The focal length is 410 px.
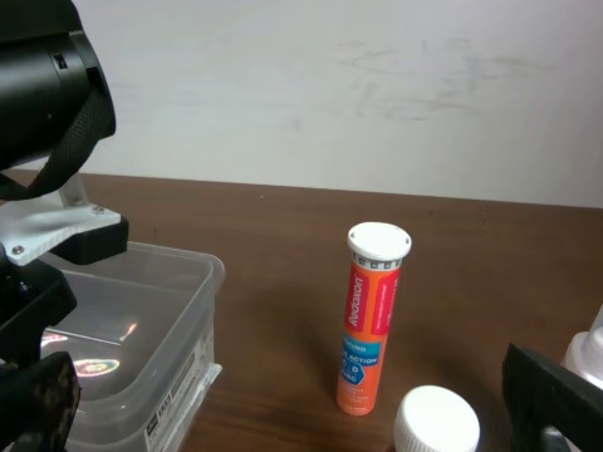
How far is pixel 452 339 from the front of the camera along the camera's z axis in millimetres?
352

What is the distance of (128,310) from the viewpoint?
0.313 metres

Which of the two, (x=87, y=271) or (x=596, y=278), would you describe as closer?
(x=87, y=271)

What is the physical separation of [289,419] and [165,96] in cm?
47.5

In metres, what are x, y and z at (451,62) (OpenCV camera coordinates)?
(0.186, -0.204, 0.518)

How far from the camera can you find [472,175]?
58.3cm

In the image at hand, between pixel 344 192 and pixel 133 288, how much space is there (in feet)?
1.232

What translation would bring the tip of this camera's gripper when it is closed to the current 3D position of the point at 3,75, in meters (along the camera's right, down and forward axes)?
(-0.112, -0.094, 0.058)

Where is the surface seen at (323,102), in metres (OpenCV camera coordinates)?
(0.029, -0.168, 0.557)

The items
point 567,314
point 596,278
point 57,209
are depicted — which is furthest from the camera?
point 596,278

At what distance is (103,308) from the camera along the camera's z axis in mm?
317

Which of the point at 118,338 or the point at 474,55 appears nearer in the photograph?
the point at 118,338

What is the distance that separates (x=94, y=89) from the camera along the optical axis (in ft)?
0.583

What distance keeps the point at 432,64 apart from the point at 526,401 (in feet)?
1.694

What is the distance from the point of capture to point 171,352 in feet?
0.728

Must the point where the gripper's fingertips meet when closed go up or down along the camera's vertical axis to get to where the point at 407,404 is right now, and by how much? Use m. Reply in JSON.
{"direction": "down", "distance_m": 0.035}

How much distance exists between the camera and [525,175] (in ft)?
1.890

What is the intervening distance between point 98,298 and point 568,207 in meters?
0.606

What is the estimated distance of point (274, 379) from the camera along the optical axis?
1.004 feet

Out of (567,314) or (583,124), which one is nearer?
(567,314)

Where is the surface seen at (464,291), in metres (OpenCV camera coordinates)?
(0.159, 0.065, 0.412)

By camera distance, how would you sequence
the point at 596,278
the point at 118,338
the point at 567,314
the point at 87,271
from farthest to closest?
the point at 596,278 > the point at 567,314 > the point at 118,338 > the point at 87,271

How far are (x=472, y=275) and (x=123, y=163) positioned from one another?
525 millimetres

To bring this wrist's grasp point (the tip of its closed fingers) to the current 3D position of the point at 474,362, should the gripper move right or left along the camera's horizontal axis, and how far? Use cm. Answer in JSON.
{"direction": "right", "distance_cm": 14.3}

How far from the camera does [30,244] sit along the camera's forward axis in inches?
8.33

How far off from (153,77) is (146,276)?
381 mm

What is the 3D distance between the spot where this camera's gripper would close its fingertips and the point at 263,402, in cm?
21.4
